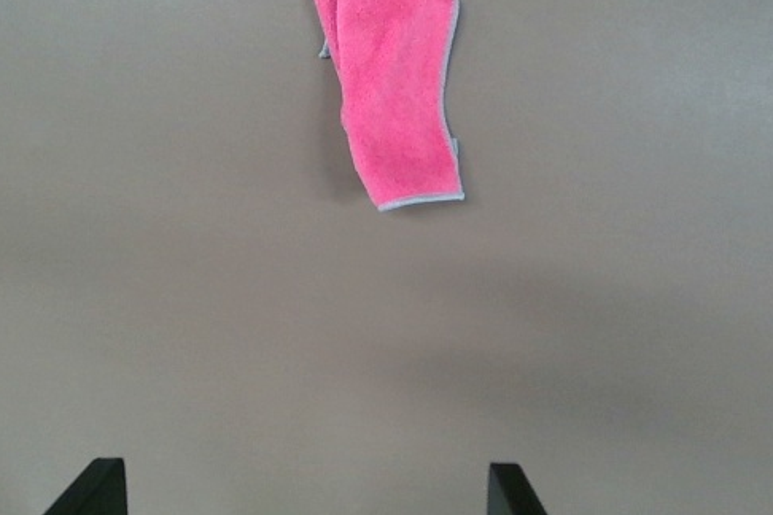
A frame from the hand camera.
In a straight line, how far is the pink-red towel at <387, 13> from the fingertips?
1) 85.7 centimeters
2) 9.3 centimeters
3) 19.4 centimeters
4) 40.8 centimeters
4)
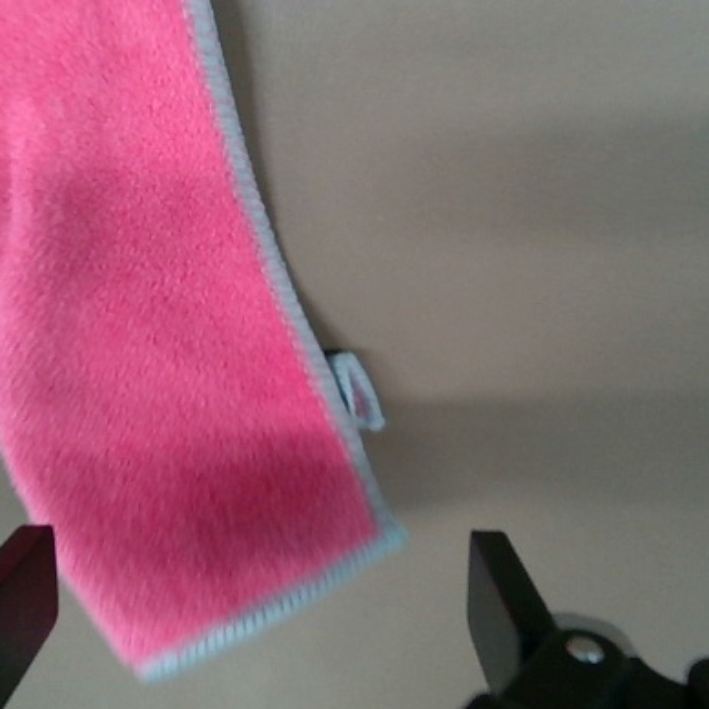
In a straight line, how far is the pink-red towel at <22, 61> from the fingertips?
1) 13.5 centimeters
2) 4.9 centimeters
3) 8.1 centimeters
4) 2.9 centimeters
1)
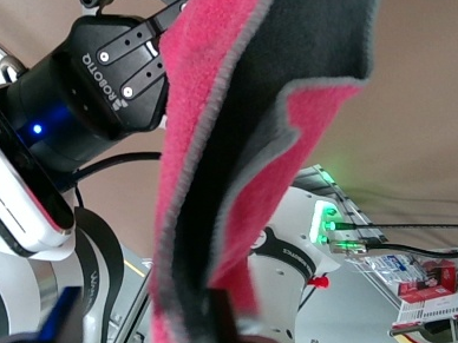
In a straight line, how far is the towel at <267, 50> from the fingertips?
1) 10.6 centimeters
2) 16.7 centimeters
1)
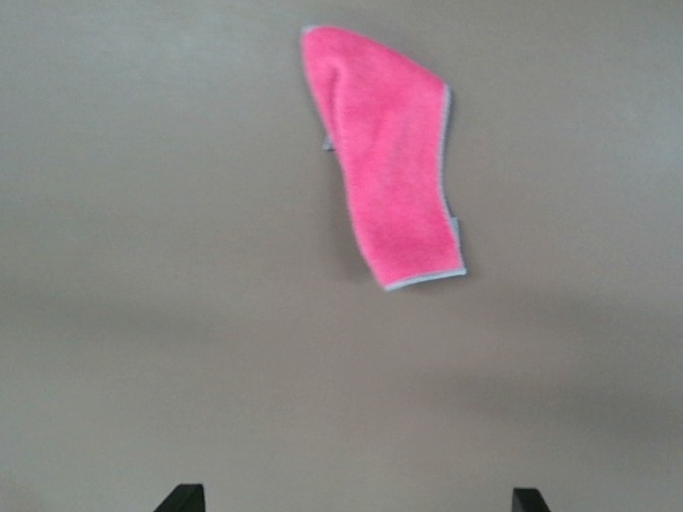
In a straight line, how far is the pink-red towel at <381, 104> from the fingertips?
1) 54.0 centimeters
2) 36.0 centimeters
2)
